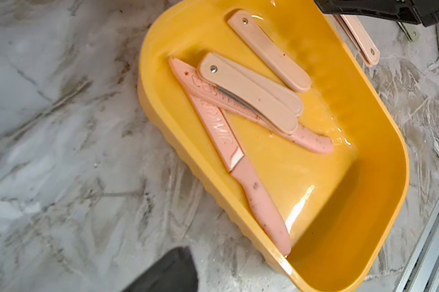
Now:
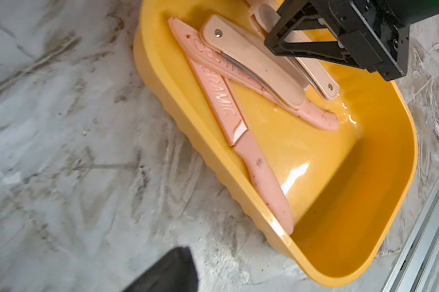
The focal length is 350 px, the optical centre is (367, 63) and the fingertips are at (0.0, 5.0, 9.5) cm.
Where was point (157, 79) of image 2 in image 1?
[156, 113]
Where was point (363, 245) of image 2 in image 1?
[358, 260]
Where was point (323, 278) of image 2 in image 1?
out of view
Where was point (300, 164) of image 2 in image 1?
[302, 187]
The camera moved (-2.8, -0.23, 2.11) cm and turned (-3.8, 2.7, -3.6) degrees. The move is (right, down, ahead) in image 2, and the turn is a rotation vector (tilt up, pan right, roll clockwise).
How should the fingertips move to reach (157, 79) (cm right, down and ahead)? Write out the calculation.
In image 1: (156, 113)
Lens distortion: small
Corrected for the turn = (156, 113) rotated by (3.8, -2.7, 3.6) degrees = (132, 77)
Shift in x = 132 - 157 = -25 px
Pixels from centre = 132 - 367 = -235 px
Depth = (focal length * move right - pixels from centre * move ahead) / shift = (350 * (-2.8) - (-235) * 2.11) / (-25) = (-980 - (-495.85)) / (-25) = -484.15 / (-25) = 19.4 cm
Right of the camera = (x - centre x) * depth / focal length = (157 - 367) * 19.4 / 350 = -11.6 cm
Down from the camera = (y - centre y) * depth / focal length = (79 - 63) * 19.4 / 350 = 0.9 cm
Offset = (right, down, depth) - fingertips = (-11.6, 0.9, 19.4) - (0.0, 5.0, 9.5) = (-11.6, -4.1, 9.9) cm
Between the fingers? no
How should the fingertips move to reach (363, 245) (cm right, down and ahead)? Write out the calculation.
In image 1: (358, 260)
Lens distortion: small
Corrected for the turn = (358, 260) rotated by (3.8, -2.7, 3.6) degrees = (331, 230)
Shift in x = 331 - 363 = -32 px
Pixels from centre = 331 - 367 = -36 px
Depth = (focal length * move right - pixels from centre * move ahead) / shift = (350 * (-2.8) - (-36) * 2.11) / (-32) = (-980 - (-75.96)) / (-32) = -904.04 / (-32) = 28.3 cm
Right of the camera: about -0.3 cm
Down from the camera: about 13.7 cm
Offset = (right, down, depth) - fingertips = (-0.3, 13.7, 28.3) - (0.0, 5.0, 9.5) = (-0.3, 8.7, 18.8) cm
Between the fingers? no
